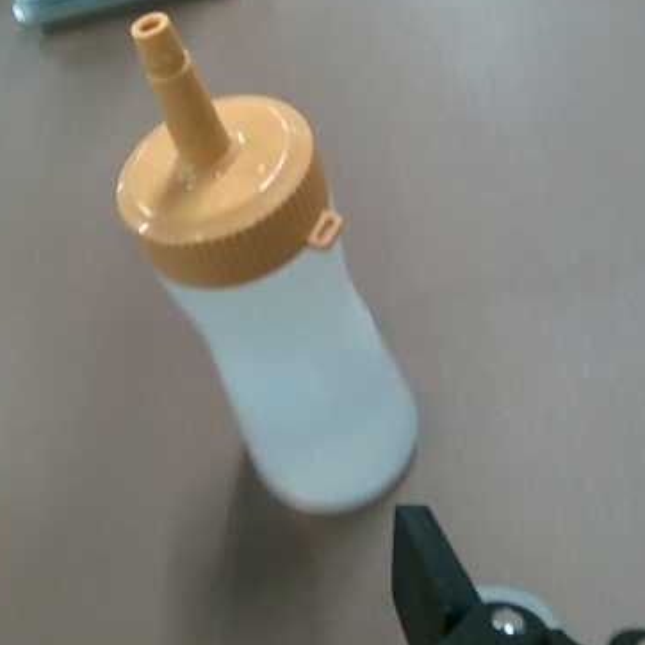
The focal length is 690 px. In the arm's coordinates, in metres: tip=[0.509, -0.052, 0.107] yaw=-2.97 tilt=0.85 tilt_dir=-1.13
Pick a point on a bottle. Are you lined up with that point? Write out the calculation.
Bottle: at (275, 335)
Where the gripper would land if it went straight down: (305, 621)
Error right in the image ≈ 0.021 m, ignoring height (the point only appears left of the landing spot because of the viewpoint)
Error up in the image ≈ 0.047 m
Image right, in the arm's axes = (cos(yaw), sin(yaw)) = (cos(-2.97), sin(-2.97)) = (-0.985, -0.171)
Image up, in the arm's axes = (-sin(yaw), cos(yaw)) = (0.171, -0.985)
Move = error right * image right + error up * image up = 0.021 * (-0.985, -0.171) + 0.047 * (0.171, -0.985) = (-0.013, -0.050) m
Target = tip + move = (0.509, -0.052) + (-0.013, -0.050) = (0.496, -0.102) m
Length of the move = sqrt((-0.013)^2 + (-0.050)^2) = 0.052 m
Lined up (within 0.02 m)? 0.052 >= 0.02, so no
